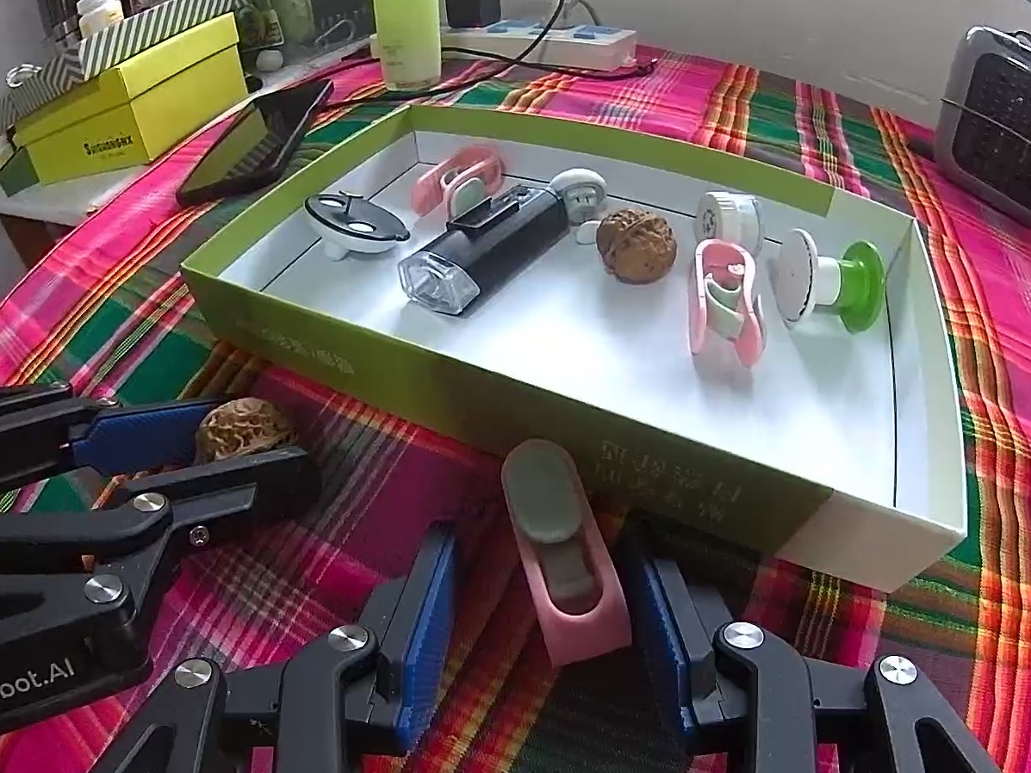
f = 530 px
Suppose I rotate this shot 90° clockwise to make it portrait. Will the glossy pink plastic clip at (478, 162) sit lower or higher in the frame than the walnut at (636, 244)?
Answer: Higher.
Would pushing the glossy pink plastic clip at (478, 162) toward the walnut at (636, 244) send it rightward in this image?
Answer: Yes.
